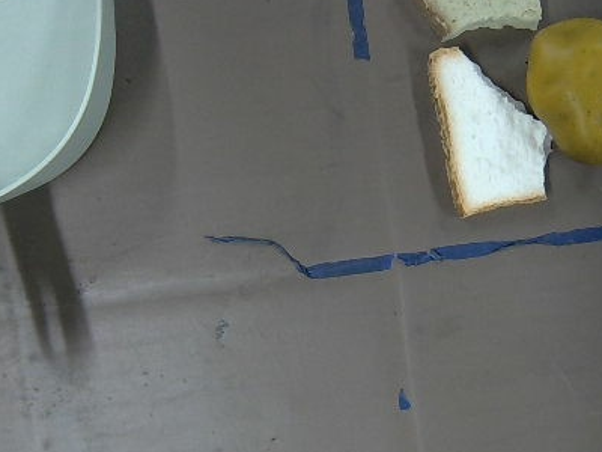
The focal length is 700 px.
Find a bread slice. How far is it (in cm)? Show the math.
Pixel: (495, 145)
Edges: (482, 72), (508, 204)
Size in the image = √((508 − 482)² + (204 − 72)²) = 135 px
Physical size ≈ 8.6 cm
Depth = focal length × physical size / size in the image = 700 × 8.6 / 135 = 44.6 cm
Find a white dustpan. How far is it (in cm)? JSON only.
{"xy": [8, 39], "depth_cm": 44.8}
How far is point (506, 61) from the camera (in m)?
0.465
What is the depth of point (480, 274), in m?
0.475
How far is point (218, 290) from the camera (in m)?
0.468
